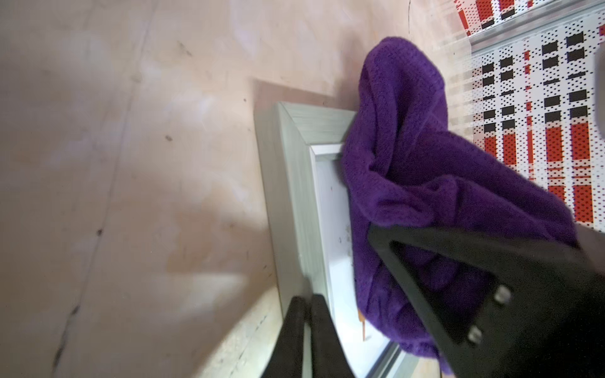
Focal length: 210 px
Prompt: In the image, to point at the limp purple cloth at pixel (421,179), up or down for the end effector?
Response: Up

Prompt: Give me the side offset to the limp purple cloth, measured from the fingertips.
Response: Right 6.7 cm

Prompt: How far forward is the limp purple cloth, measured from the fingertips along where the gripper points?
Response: 4.9 cm

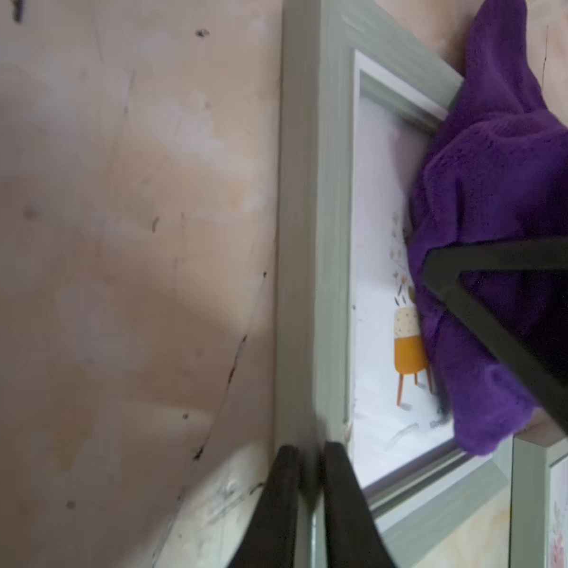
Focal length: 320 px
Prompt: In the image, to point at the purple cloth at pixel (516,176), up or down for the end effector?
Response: Up

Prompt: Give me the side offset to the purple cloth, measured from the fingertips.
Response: Right 7.8 cm

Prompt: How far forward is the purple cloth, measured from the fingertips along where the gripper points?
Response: 5.9 cm

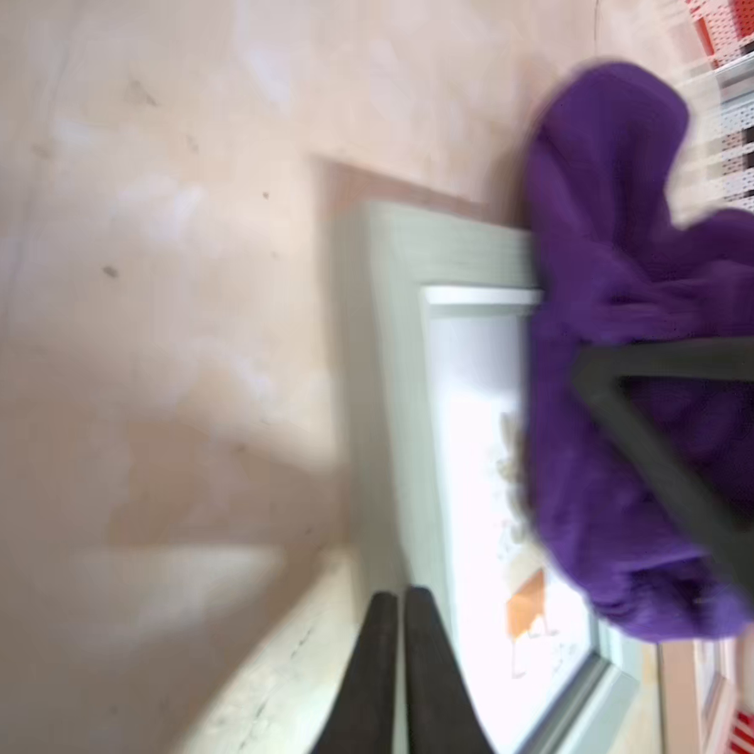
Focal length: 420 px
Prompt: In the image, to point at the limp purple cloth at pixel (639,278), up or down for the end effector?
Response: Up

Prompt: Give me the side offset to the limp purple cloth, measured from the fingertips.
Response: Right 7.5 cm

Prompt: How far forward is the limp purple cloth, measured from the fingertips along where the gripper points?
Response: 6.4 cm

